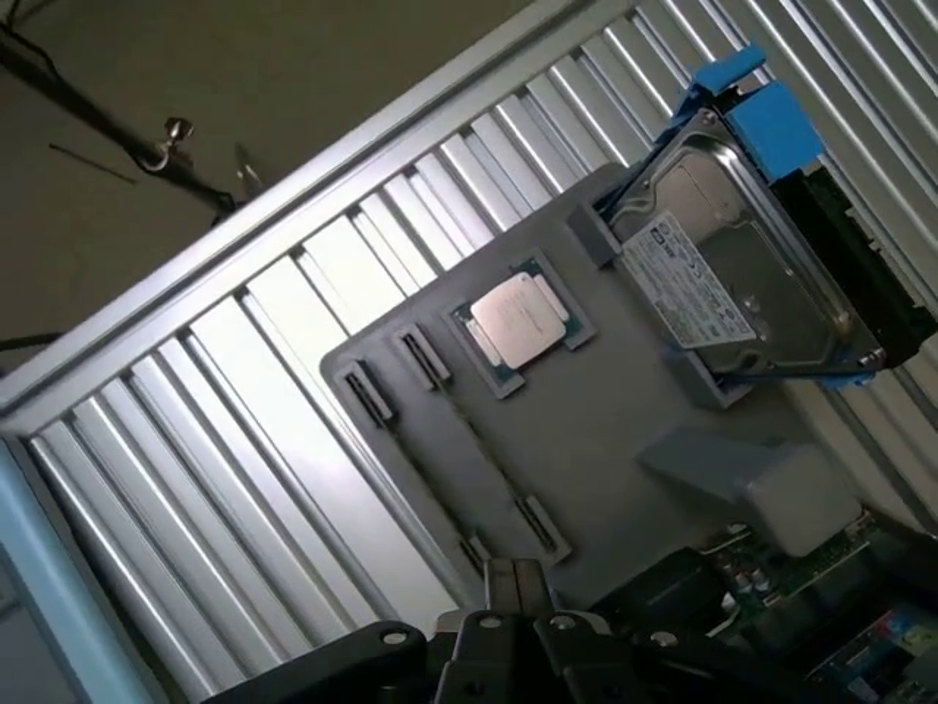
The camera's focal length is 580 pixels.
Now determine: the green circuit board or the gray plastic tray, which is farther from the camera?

The gray plastic tray

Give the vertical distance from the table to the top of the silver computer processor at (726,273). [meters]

0.16 metres

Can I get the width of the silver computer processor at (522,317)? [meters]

0.05 metres

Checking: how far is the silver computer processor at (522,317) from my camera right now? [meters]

0.31 metres

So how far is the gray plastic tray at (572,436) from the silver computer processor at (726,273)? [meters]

0.13 metres

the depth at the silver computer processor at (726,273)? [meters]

0.22 metres

